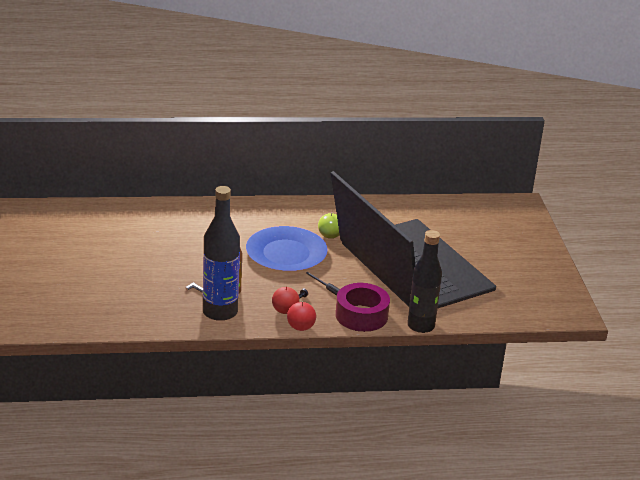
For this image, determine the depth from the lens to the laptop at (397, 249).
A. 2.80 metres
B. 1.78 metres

A

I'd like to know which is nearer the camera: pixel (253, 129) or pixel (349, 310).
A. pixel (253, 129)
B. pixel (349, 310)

B

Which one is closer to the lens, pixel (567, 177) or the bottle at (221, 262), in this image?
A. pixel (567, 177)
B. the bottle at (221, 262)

B

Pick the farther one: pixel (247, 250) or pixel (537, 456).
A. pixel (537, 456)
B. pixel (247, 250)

A

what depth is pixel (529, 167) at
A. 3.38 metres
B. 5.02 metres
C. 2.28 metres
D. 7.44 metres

A

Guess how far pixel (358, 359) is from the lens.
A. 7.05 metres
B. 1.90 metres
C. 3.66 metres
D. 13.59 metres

C

